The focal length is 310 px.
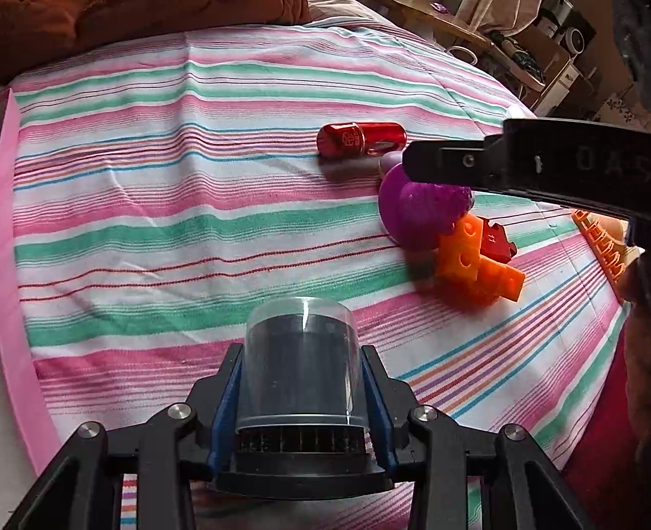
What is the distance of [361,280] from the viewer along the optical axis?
6.36 inches

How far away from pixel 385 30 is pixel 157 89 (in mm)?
427

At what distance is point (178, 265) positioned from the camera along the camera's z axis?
133 millimetres

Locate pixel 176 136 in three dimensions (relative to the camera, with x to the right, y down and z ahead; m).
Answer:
(-0.095, -0.084, 0.173)

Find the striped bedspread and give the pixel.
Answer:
[151,200]

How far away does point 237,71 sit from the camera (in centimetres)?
23.2

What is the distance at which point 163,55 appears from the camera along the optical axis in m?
0.222

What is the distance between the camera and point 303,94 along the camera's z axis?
0.240 m

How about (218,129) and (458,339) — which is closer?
(458,339)

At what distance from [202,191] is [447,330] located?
154mm

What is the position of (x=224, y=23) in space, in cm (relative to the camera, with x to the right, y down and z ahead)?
(-11.4, -29.2, 27.8)

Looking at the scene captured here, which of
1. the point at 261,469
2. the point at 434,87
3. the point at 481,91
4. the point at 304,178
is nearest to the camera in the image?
the point at 261,469

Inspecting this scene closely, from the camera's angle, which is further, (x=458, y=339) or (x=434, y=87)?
(x=434, y=87)

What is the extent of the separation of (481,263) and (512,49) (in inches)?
65.06

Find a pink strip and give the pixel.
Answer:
[6,246]

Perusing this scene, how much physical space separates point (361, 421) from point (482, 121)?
0.402 metres

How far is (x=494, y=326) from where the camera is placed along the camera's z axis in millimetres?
174

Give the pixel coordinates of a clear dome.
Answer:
(301,373)

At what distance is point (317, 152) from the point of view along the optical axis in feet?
0.673

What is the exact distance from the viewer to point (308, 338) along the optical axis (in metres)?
0.091
